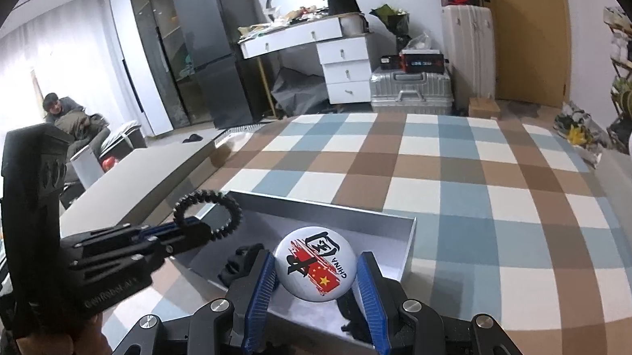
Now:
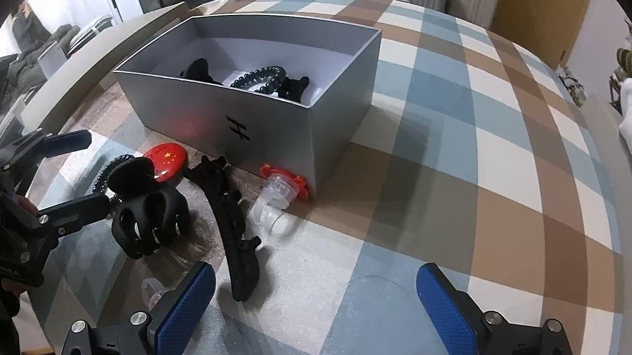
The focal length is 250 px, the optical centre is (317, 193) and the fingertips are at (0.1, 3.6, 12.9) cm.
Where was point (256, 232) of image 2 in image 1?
out of view
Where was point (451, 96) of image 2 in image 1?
[476, 236]
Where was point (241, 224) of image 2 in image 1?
out of view
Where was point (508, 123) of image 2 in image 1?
[529, 245]
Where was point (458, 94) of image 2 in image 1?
[482, 232]
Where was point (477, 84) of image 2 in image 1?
[498, 209]
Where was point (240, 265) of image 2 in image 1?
out of view
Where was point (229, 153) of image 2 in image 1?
[291, 342]
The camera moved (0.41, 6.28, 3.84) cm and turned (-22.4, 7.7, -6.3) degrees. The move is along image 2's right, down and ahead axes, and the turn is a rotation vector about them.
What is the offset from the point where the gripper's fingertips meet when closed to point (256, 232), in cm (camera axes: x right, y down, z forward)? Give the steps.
Match in image 1: out of view, so can't triangulate
Estimated depth ≈ 13.3 cm
Right of the camera = (x − centre x) × depth / focal length = (256 − 317) × 13.3 / 250 = -3.2 cm
Down from the camera = (y − centre y) × depth / focal length = (232 − 193) × 13.3 / 250 = 2.1 cm
From the fingertips = (right, down, depth) − fingertips = (-3.2, 2.1, 13.3) − (0.1, 3.6, 12.9) = (-3.3, -1.5, 0.4) cm
Between the fingers? maybe
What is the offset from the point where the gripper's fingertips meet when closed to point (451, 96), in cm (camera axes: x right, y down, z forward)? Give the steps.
Match in image 1: (476, 236)
Lens distortion: too large to triangulate
Estimated depth ≈ 19.6 cm
Right of the camera ≈ 12.5 cm
Down from the camera ≈ -9.0 cm
From the fingertips = (right, down, depth) − fingertips = (12.5, -9.0, 19.6) − (0.1, 3.6, 12.9) = (12.4, -12.6, 6.7) cm
Between the fingers? no
